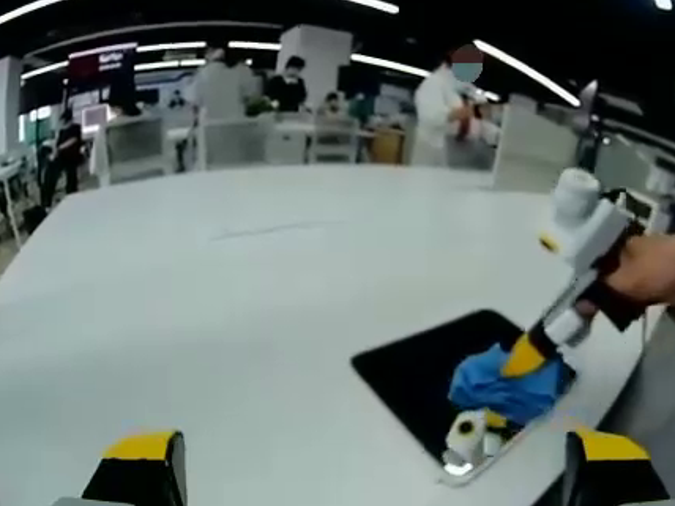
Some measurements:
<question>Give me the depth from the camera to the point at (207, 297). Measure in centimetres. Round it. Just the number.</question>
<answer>41</answer>
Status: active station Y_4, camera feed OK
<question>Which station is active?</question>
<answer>Y_4</answer>
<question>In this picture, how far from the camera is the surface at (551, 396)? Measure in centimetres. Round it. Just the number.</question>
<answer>24</answer>
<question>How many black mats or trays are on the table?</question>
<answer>One</answer>
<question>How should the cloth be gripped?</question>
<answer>Pinch a raised fold, then lift</answer>
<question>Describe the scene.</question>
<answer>A large white table fills most of the view, with a black mat or tray near its right edge holding a crumpled blue cloth. A hand at the right holds a white and black device with a yellow tip against the cloth. Behind the table, several people are in a busy room with chairs, desks and bright strip lights.</answer>
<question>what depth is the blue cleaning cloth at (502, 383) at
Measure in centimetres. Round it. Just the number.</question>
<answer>27</answer>
